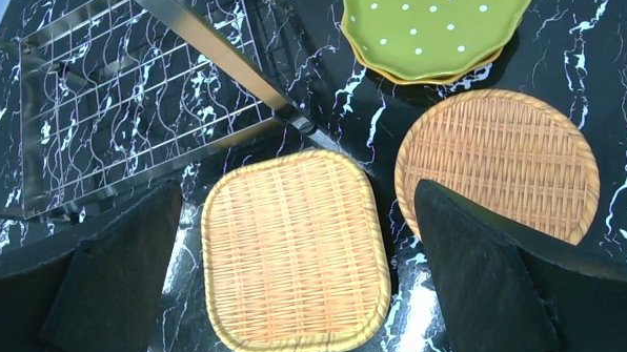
> Could you check if the round wicker plate at (x=500, y=146) is to the left or right of the square wicker plate at (x=296, y=271) in this image?
right
> The round wicker plate at (x=500, y=146) remains still. In the picture, must the square wicker plate at (x=296, y=271) travel down or up to get to it?
up
